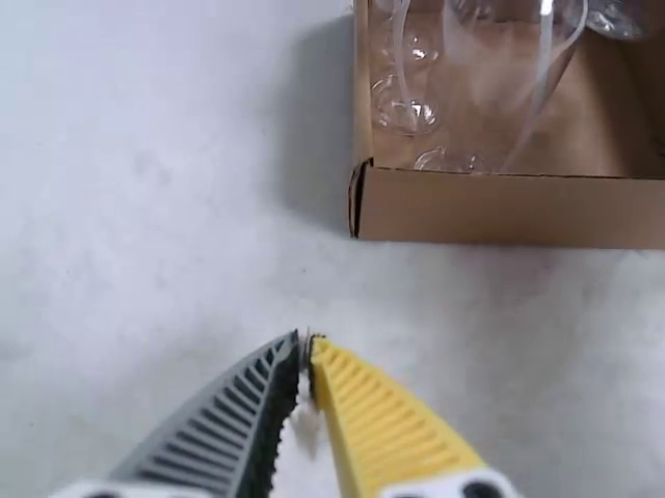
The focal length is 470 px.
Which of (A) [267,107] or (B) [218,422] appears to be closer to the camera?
(B) [218,422]

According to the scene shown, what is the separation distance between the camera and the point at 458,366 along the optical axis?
17.7cm

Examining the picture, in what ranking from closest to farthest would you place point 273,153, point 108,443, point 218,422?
point 218,422 → point 108,443 → point 273,153

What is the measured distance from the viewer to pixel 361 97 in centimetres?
17.6

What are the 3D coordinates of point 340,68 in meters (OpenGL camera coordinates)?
(0.003, 0.094, -0.242)

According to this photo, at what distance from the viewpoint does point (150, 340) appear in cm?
18.1

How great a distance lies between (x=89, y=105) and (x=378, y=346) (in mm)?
185

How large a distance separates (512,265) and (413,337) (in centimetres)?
5.3

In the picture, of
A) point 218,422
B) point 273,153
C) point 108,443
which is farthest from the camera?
point 273,153

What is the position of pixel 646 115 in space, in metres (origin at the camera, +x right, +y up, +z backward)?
(0.160, 0.069, -0.240)

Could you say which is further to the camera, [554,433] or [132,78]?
[132,78]

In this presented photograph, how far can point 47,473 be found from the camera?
16.0 cm

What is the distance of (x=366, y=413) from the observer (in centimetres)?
10.1

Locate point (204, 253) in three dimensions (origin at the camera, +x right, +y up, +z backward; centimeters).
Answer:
(-5.5, -0.1, -19.8)

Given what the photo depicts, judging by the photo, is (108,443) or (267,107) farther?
(267,107)

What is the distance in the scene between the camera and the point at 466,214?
0.18 metres

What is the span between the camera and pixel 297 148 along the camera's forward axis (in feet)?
0.72

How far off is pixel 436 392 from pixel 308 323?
0.180ft

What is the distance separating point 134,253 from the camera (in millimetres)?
198

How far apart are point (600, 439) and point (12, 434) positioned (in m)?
0.21

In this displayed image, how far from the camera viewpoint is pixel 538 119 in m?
0.24

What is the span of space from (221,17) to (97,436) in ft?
0.72

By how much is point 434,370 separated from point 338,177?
9.4 centimetres
